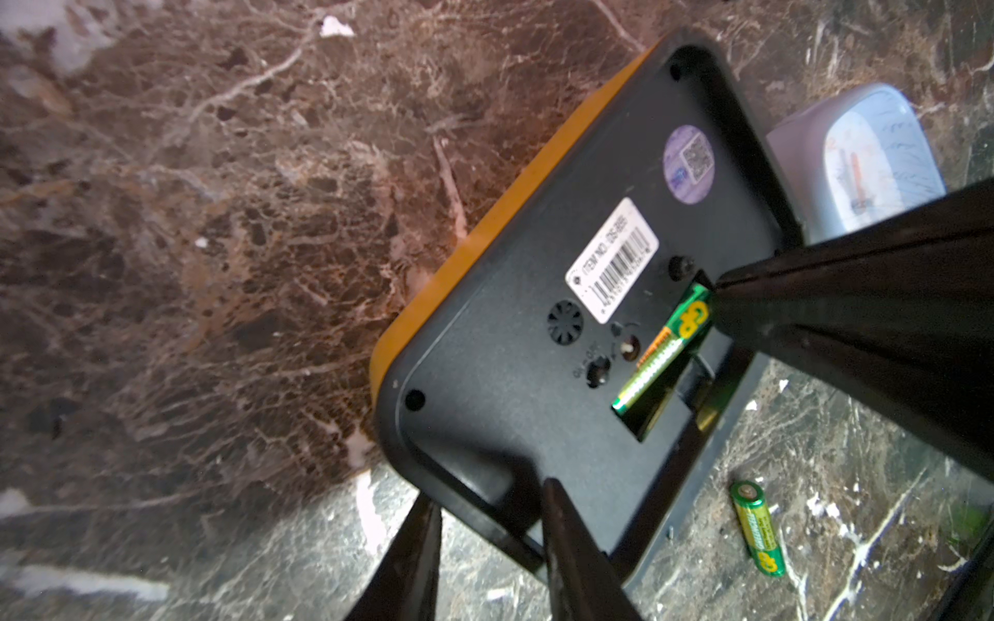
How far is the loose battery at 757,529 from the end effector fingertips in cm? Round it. ~17 centimetres
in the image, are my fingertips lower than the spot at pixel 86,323 yes
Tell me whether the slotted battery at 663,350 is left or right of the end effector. right
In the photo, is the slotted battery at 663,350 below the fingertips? no
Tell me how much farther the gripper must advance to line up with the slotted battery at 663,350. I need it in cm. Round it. ~3 centimetres
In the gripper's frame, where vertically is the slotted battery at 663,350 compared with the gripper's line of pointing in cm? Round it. up 3 centimetres
